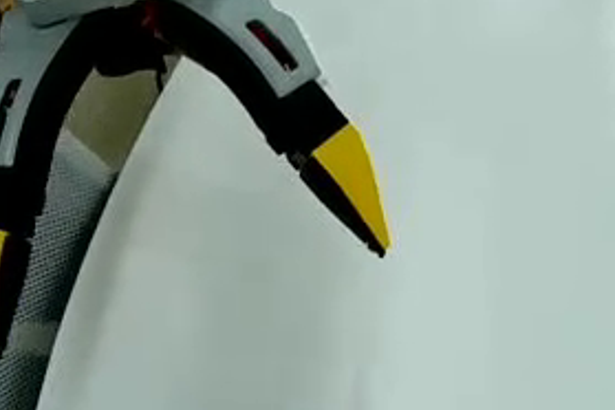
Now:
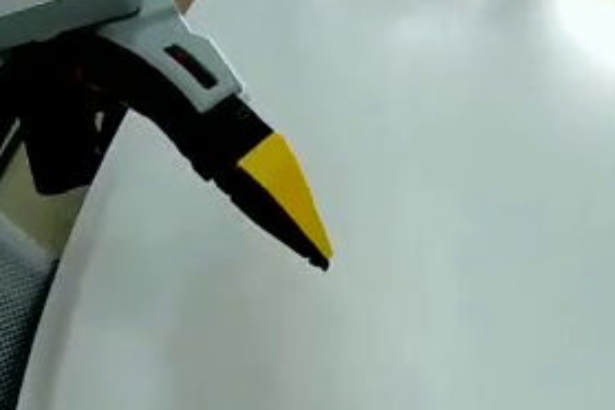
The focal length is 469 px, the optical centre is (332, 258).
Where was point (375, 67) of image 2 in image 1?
[452, 28]
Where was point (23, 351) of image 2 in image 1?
[75, 264]
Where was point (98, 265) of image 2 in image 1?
[155, 194]
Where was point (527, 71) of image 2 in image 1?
[602, 62]
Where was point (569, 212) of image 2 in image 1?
[606, 222]
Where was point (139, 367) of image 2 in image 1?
[185, 299]
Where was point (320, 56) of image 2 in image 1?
[399, 5]
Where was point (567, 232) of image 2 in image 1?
[598, 242]
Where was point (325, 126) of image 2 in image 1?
[391, 85]
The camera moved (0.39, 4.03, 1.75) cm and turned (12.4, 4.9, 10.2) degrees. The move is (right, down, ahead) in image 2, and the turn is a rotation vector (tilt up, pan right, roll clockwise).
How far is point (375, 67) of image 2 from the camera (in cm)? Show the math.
Match in image 1: (452, 28)
Lens distortion: too large to triangulate
Depth ≈ 39.9 cm
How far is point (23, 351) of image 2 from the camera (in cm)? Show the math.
Match in image 1: (75, 264)
Lens distortion: too large to triangulate
Depth ≈ 25.5 cm
